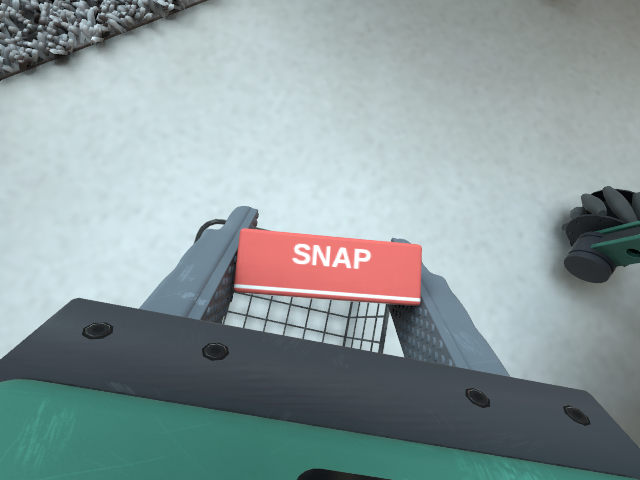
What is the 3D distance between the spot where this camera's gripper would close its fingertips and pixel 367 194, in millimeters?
410

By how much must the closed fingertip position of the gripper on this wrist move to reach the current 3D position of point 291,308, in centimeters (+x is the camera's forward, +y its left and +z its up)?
(34.0, 4.1, -9.6)

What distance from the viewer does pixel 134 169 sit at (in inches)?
21.34

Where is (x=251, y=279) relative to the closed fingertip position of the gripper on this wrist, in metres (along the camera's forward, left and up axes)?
(-0.063, 0.023, -0.011)

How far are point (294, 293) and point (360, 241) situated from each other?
0.029 m

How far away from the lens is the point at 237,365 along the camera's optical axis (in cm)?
6.4

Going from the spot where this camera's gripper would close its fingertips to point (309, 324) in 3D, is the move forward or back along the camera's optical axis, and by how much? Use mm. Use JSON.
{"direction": "forward", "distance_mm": 338}

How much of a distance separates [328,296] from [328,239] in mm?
20

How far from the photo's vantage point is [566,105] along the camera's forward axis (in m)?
0.676

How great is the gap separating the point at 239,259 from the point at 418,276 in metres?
0.063

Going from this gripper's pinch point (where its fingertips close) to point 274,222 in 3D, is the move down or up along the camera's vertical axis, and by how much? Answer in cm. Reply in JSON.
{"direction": "up", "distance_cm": 2.9}

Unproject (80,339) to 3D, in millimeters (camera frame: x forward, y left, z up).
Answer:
(62, 40, -17)

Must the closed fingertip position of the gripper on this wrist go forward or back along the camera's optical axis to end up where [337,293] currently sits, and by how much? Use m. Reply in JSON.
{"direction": "back", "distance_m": 0.061}

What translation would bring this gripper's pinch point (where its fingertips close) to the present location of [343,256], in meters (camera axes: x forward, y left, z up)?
(-0.058, -0.008, -0.003)

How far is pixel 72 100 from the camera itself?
554mm

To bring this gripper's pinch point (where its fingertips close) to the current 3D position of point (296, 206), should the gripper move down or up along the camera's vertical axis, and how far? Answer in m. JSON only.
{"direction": "up", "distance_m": 0.054}

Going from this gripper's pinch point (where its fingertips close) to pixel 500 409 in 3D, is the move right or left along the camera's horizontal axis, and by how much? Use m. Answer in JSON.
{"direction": "right", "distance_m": 0.033}

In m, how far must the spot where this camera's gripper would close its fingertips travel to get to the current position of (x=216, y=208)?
0.394

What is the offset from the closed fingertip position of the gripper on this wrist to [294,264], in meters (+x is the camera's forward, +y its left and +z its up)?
(-0.061, 0.009, -0.006)

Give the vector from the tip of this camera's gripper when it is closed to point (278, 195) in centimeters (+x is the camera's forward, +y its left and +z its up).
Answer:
(37.6, 6.4, 7.1)
